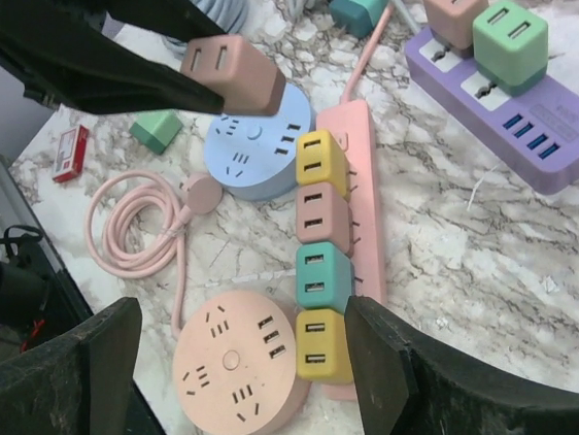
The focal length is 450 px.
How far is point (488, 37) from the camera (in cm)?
27.1
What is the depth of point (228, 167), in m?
0.397
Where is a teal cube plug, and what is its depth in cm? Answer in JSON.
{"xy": [511, 33], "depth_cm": 26.2}
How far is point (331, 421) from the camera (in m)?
0.312
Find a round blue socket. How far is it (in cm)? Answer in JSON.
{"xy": [250, 141], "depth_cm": 39.4}
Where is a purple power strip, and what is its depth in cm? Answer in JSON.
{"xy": [545, 131], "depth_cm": 27.9}
